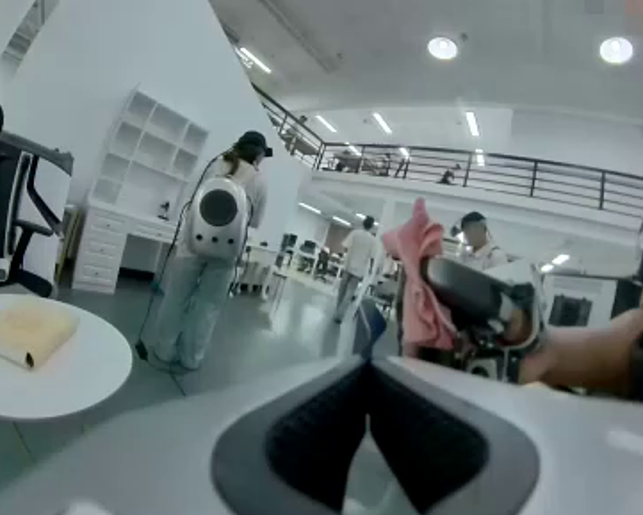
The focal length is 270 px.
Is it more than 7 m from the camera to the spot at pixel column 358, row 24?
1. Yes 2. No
2
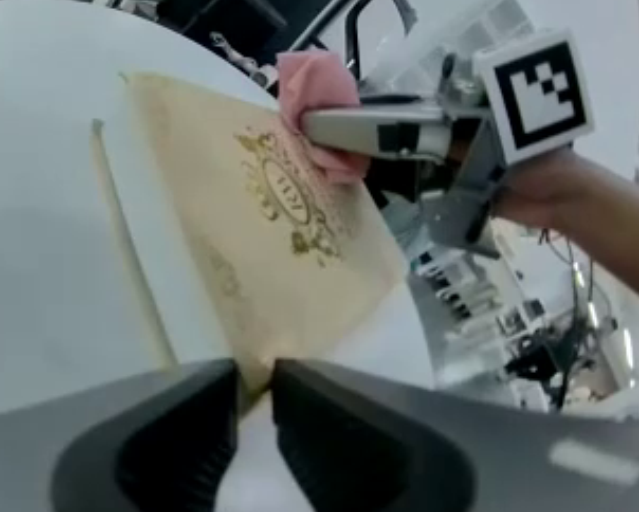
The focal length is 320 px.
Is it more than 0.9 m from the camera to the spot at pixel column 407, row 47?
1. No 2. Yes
2
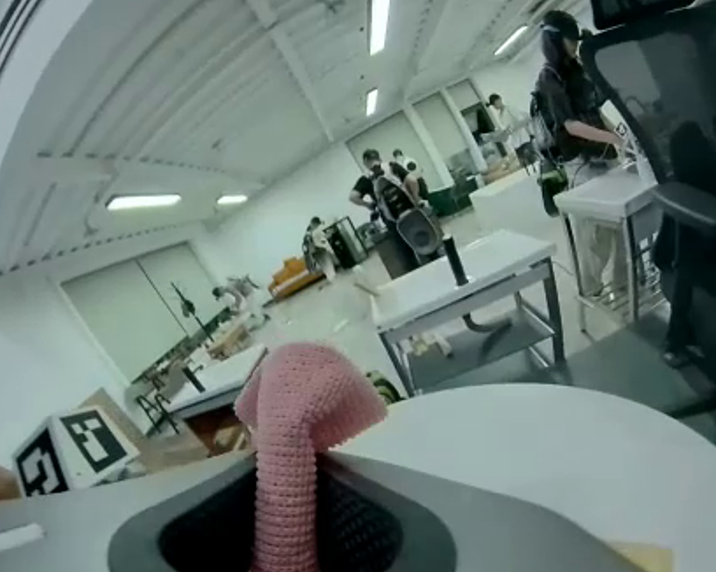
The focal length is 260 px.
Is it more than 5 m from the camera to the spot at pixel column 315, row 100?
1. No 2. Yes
1
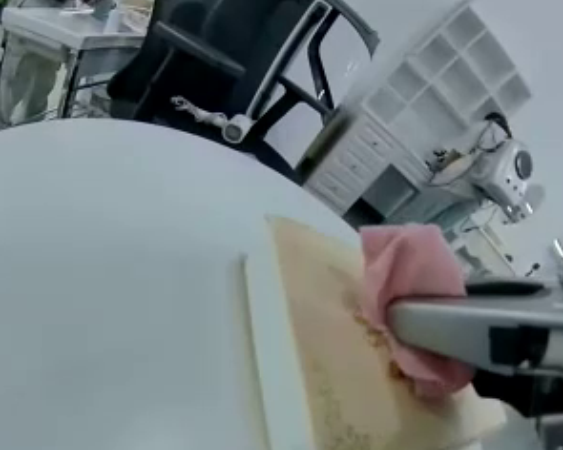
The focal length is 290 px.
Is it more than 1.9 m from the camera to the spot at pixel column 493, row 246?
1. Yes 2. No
1
